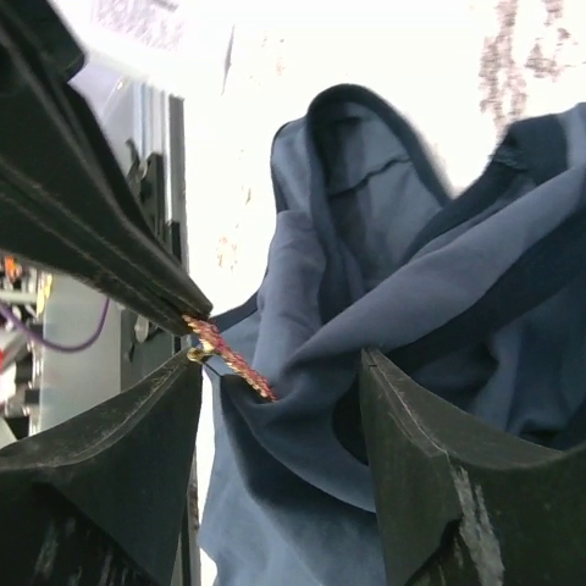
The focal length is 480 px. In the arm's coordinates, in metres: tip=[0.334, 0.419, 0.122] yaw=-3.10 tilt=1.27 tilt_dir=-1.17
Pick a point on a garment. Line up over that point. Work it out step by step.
Garment: pixel (513, 293)
Going straight down, the gripper lands at: (279, 358)
Offset right in the picture ≈ 0.049 m
Offset up in the picture ≈ 0.021 m
Picture right, in the arm's axes = (cos(yaw), sin(yaw)) = (cos(-3.10), sin(-3.10)) = (-0.999, -0.042)
Picture up, in the arm's axes = (-sin(yaw), cos(yaw)) = (0.042, -0.999)
Move = offset right × picture right + offset up × picture up = 0.049 × (-0.999, -0.042) + 0.021 × (0.042, -0.999) = (-0.048, -0.023) m
New position = tip + move = (0.334, 0.419) + (-0.048, -0.023) = (0.286, 0.396) m
Length of the move = √((-0.048)² + (-0.023)²) = 0.053 m
Lined up before the move (within 0.02 m)? 0.053 ≥ 0.02, so no
